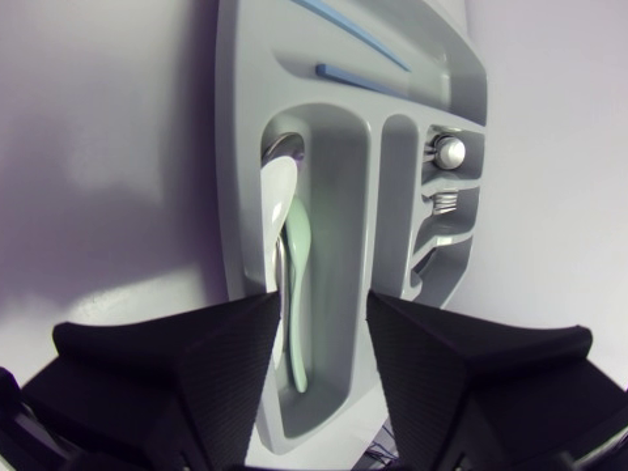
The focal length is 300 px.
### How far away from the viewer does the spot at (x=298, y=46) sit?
Somewhere near 12.9 centimetres.

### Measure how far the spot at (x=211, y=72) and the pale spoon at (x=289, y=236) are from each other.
8.5 centimetres or so.

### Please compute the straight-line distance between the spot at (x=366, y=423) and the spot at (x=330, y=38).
Best guess: 48.9 centimetres.

